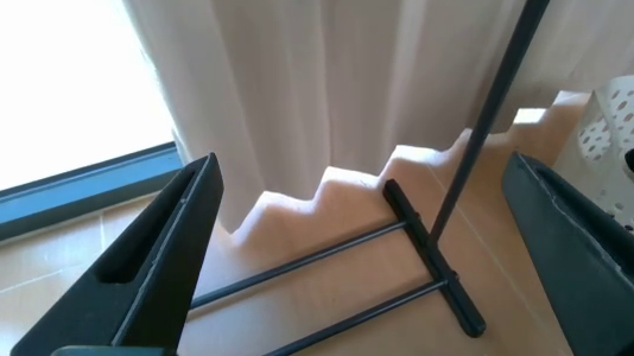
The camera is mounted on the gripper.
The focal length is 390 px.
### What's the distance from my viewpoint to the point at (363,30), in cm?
Depth: 69.0 centimeters.

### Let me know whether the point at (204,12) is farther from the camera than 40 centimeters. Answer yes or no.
Yes

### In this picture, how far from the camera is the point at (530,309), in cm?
Approximately 80.9 centimeters.

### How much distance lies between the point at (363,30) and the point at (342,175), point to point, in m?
roughly 0.442 meters

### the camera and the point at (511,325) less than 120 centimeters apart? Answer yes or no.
Yes

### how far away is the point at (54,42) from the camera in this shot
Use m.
0.762 meters from the camera.

